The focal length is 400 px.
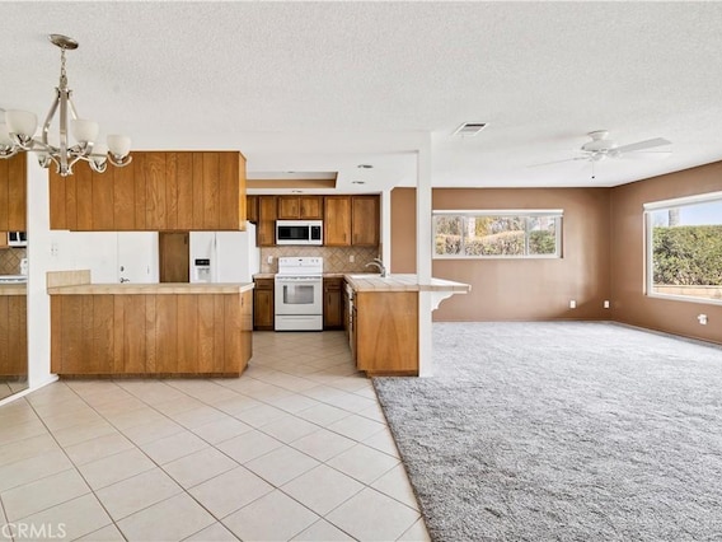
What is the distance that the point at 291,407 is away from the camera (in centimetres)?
292

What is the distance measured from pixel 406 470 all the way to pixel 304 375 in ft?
6.03

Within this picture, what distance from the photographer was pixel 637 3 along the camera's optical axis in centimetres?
177

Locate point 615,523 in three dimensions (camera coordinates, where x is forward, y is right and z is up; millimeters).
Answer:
(1688, 1047, -1040)

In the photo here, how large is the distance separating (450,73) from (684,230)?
201 inches

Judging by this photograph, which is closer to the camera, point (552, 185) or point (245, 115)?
point (245, 115)

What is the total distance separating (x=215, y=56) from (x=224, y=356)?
2488mm

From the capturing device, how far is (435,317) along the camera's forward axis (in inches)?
265

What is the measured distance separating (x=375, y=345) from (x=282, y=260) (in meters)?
3.19

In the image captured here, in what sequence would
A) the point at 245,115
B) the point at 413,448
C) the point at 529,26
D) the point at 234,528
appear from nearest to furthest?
the point at 234,528
the point at 529,26
the point at 413,448
the point at 245,115

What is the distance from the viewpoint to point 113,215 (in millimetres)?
3670

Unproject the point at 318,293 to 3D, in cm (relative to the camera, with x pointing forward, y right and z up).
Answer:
(600, -66, -34)

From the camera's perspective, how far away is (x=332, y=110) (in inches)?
116

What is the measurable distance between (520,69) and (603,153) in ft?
6.77

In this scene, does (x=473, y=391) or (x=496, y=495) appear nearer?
(x=496, y=495)

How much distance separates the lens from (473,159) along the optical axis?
475 centimetres

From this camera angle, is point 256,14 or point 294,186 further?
point 294,186

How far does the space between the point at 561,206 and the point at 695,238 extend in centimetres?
184

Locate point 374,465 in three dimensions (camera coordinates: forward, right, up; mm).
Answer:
(2132, 68, -1038)

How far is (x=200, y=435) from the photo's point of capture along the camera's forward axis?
2.44 meters

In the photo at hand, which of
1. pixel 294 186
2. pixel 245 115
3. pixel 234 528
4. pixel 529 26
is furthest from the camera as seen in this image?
pixel 294 186

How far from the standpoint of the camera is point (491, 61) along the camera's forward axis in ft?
7.43

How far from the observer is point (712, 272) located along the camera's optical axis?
5292mm
